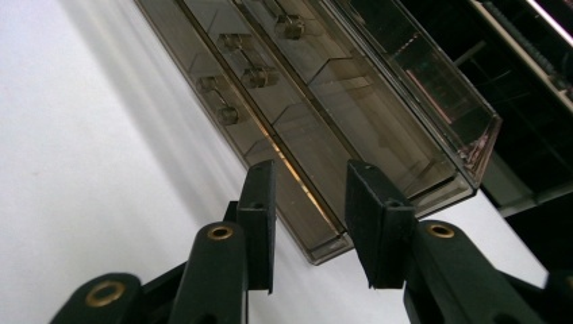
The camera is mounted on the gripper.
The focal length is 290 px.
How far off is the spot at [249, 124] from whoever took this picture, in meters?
Roughly 0.176 meters from the viewpoint.
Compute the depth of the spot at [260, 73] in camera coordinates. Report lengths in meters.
Around 0.155 meters.
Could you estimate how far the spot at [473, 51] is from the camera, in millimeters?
Roughly 1367 millimeters.
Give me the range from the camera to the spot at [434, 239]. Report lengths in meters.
Depth: 0.064 meters.
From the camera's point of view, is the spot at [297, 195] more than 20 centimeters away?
No.
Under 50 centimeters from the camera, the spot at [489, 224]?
Yes.
